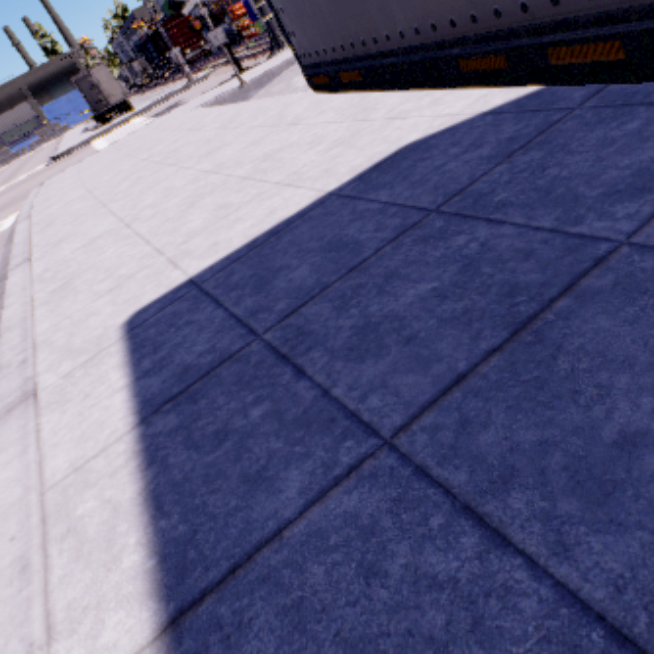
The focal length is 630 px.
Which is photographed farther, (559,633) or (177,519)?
(177,519)

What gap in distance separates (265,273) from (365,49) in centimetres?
190

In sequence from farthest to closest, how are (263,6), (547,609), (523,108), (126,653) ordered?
(263,6) → (523,108) → (126,653) → (547,609)

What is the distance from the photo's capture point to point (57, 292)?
657 centimetres

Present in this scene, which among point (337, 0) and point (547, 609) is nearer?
point (547, 609)

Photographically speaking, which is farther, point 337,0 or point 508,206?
point 508,206

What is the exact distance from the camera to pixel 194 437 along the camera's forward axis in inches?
112

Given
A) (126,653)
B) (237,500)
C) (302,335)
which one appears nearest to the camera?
(126,653)

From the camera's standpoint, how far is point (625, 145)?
3093mm

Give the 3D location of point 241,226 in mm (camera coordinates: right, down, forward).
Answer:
(-703, -868, 5348)

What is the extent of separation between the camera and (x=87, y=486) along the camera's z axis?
9.74 ft

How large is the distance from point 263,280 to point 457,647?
112 inches

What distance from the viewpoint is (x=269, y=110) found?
10595 mm

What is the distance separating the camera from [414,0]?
1930 mm

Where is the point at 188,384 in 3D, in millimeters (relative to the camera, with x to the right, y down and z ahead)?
(-695, 286, 3317)

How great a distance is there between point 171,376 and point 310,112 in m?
5.97

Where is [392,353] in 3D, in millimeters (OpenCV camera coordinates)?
(281, 104, 2603)

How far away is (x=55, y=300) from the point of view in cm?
632

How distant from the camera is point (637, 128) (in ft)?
10.5

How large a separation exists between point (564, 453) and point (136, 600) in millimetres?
1464

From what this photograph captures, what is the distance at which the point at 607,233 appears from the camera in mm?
2519

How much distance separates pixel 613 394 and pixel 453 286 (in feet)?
3.57

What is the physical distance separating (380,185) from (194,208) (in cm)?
297
